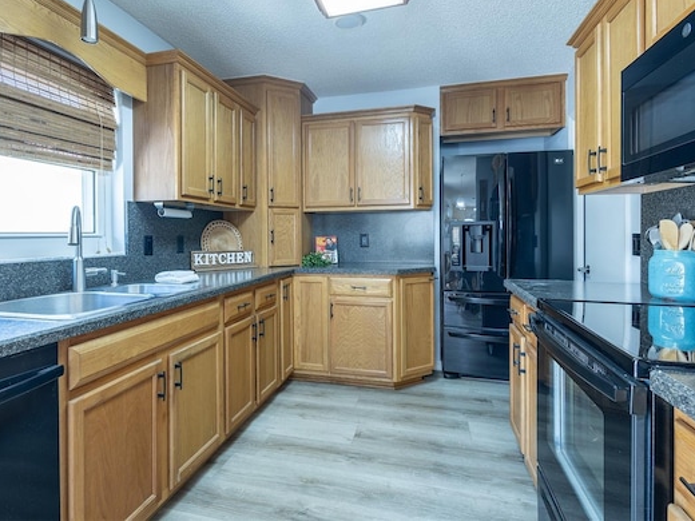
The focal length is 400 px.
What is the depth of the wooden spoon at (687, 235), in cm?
146.6
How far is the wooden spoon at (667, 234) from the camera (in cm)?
151.6
